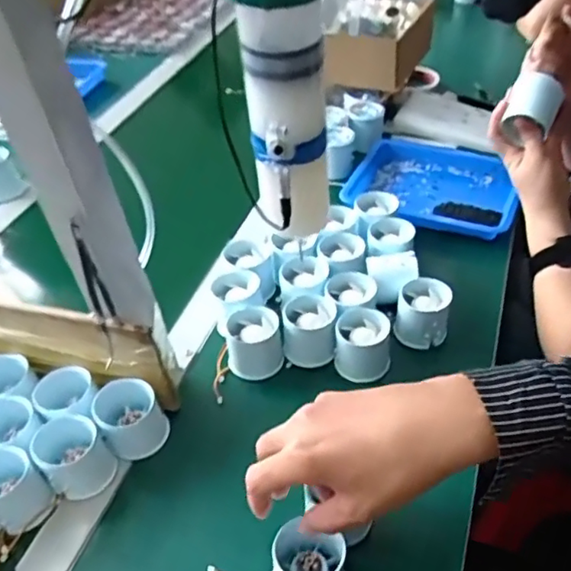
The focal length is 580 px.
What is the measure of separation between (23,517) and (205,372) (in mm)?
207

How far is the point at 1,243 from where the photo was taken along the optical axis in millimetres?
866

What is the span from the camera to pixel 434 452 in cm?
31.6

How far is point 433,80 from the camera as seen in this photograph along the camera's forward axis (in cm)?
106.2

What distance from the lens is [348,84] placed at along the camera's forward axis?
0.932m

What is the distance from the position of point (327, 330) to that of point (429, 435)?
25.0 cm

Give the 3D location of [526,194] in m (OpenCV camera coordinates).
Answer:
(0.274, -0.100, 0.658)

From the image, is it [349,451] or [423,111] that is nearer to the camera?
[349,451]

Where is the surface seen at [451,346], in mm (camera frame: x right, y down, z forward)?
(216, 81, 730)

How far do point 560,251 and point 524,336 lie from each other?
0.768ft

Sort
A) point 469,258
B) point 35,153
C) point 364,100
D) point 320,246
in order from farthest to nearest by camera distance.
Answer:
point 364,100 → point 469,258 → point 320,246 → point 35,153

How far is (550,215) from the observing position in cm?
63.6

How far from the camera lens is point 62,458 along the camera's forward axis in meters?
0.493

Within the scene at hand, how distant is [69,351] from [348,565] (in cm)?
31.2

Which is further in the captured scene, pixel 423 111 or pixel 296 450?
pixel 423 111

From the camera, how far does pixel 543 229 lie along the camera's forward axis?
0.641 meters

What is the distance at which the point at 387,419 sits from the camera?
33.1cm

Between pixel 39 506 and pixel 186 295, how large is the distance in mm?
877

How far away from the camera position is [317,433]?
33.7cm

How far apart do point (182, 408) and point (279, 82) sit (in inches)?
12.20

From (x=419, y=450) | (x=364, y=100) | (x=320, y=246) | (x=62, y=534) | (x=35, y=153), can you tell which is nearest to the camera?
(x=419, y=450)

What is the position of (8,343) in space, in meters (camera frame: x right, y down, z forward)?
(-0.258, 0.059, 0.569)

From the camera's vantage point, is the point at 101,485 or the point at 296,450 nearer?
the point at 296,450
